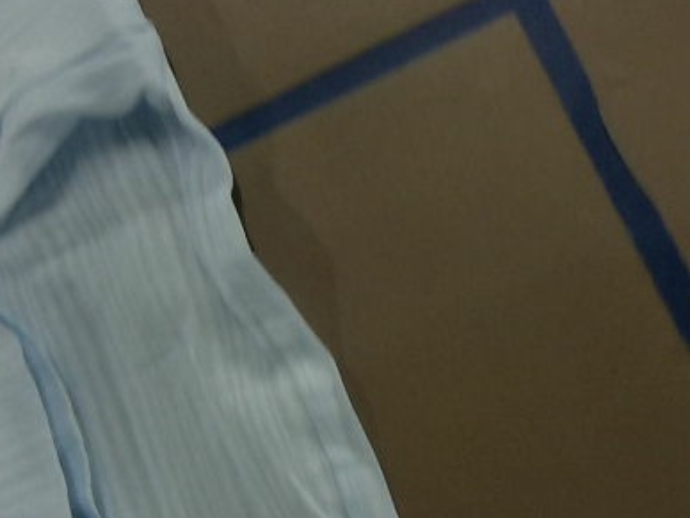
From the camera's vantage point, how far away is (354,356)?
0.776 ft

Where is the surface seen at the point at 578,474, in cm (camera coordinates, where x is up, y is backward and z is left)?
(-5.7, -21.9, -6.2)

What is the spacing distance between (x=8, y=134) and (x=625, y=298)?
0.615ft

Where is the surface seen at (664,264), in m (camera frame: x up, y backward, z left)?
(-0.001, -0.220, -0.085)

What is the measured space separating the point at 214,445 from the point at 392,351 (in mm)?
59

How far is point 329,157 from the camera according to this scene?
0.802 ft

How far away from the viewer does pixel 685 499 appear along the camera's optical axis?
8.37 inches

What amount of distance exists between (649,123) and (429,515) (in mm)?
123

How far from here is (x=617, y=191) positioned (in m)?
0.225

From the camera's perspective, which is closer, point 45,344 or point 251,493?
point 251,493

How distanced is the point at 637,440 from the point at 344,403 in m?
0.079

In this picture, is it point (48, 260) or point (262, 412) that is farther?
point (48, 260)

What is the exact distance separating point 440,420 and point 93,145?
135 millimetres

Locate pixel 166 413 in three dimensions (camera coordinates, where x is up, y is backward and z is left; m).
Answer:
(-0.046, -0.245, 0.053)

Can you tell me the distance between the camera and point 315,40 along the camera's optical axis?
250 millimetres

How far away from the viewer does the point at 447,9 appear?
24.1 centimetres

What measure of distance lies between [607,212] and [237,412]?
11.8 centimetres

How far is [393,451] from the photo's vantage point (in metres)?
0.231

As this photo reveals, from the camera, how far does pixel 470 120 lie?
0.774 feet

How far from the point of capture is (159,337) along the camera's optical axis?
0.811ft
